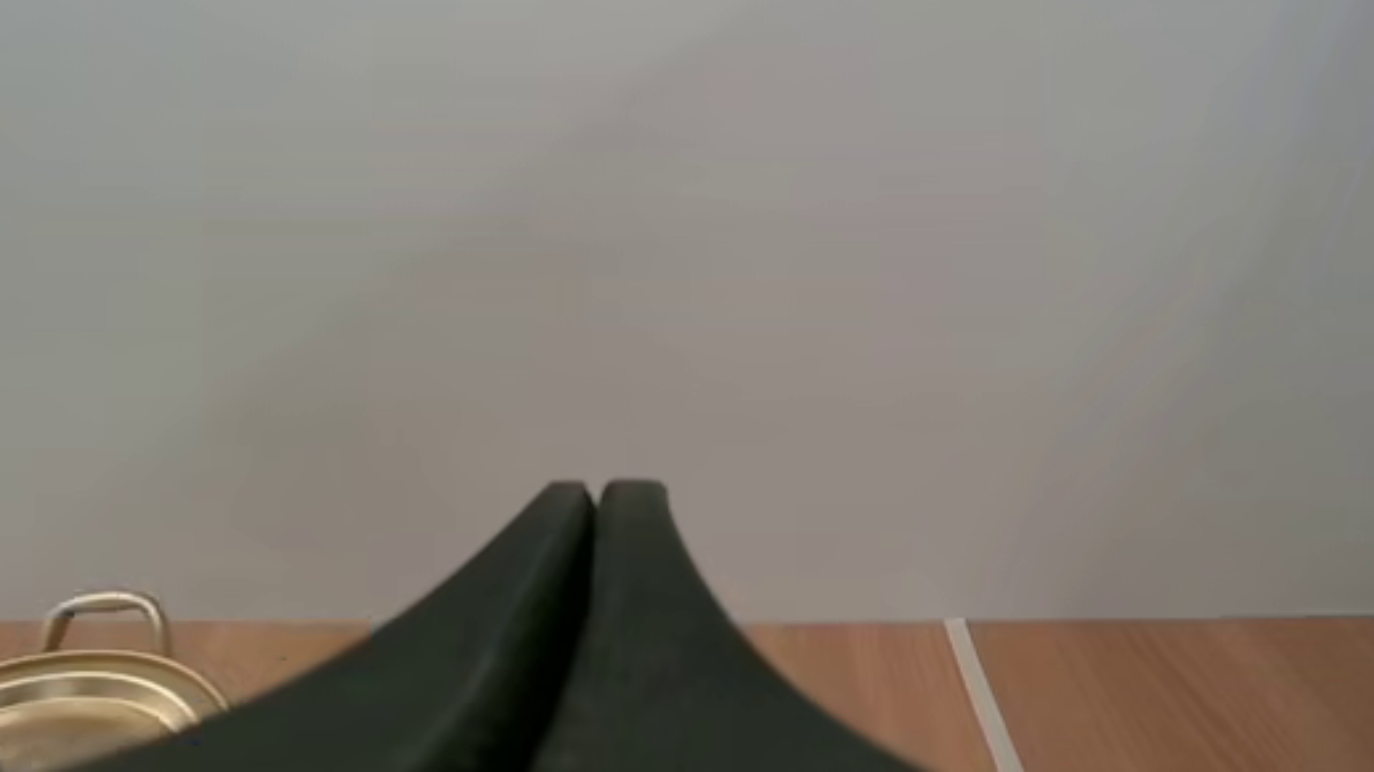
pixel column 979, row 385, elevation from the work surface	14 centimetres
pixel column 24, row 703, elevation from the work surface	7 centimetres
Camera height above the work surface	38 centimetres
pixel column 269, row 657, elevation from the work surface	0 centimetres
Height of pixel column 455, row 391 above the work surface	14 centimetres
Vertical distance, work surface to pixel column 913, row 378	15 centimetres
